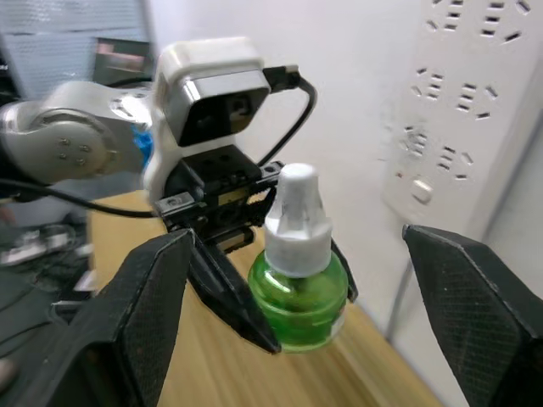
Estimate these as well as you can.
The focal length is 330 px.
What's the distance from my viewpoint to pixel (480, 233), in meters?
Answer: 0.221 meters, roughly.
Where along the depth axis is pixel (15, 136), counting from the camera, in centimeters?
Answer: It's 20.8 centimeters away.
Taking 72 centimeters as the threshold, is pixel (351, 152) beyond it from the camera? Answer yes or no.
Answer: no
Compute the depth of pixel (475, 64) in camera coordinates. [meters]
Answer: The camera is 0.188 meters from pixel (475, 64).
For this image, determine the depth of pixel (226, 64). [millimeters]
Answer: Roughly 146 millimeters from the viewpoint.
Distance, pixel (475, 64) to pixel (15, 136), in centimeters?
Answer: Roughly 28.3 centimeters.
